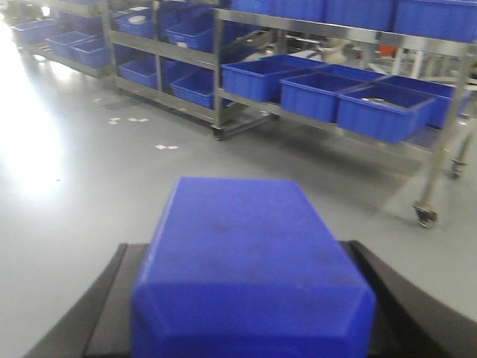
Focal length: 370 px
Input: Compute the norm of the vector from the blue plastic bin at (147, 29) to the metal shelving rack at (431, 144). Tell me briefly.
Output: Roughly 223.0 cm in a straight line.
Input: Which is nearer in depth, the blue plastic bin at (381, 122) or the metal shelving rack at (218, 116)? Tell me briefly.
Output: The blue plastic bin.
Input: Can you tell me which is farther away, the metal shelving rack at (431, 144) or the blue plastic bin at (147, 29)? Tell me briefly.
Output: Probably the blue plastic bin.
